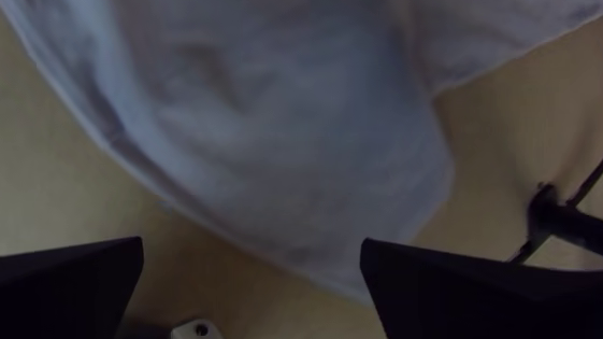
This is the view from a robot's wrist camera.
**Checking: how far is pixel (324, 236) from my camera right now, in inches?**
8.7 inches

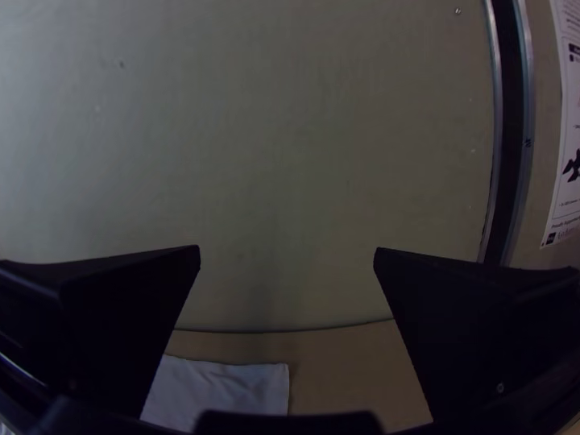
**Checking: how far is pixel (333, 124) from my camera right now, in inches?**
15.7 inches

